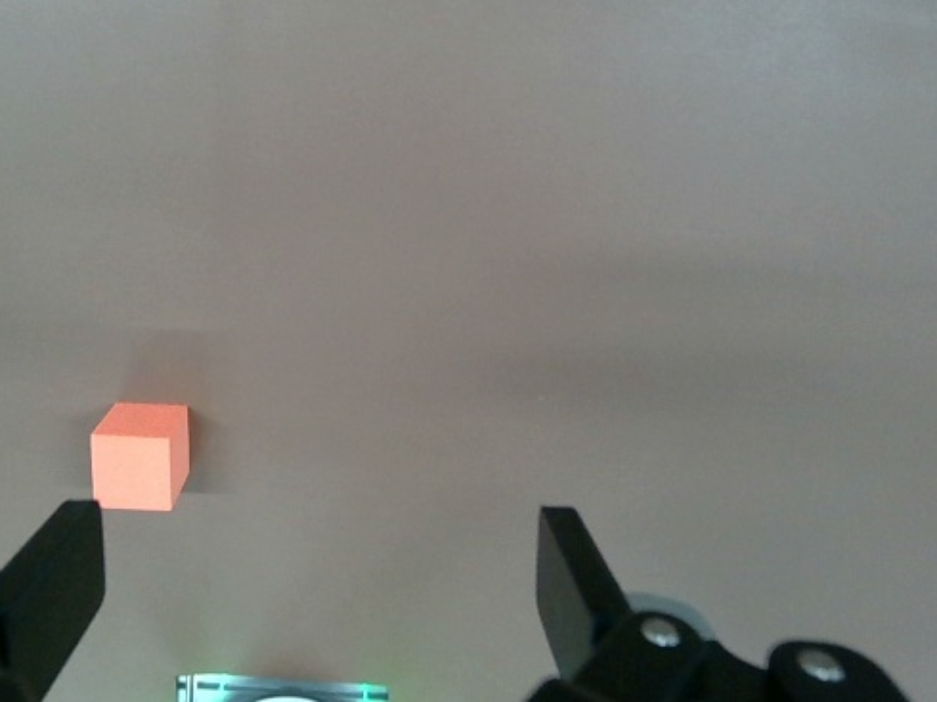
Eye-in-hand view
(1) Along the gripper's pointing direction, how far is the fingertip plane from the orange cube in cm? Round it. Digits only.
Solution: 39
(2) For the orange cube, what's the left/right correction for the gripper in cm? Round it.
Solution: left 17
